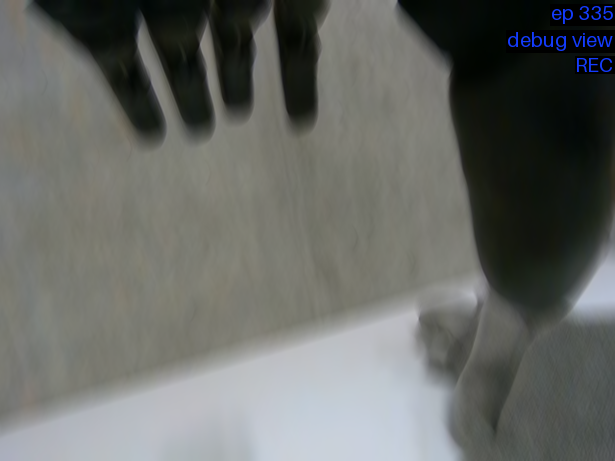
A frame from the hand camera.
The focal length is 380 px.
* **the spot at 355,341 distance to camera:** 62.9cm
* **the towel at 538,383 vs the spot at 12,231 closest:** the towel at 538,383
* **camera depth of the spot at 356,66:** 66.4cm
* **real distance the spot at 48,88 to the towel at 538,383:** 71.1cm
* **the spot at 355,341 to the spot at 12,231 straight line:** 54.7cm
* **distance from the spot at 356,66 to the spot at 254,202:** 30.0cm
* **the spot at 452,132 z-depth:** 73.5cm
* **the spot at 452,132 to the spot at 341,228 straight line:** 29.4cm
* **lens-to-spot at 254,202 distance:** 64.0cm
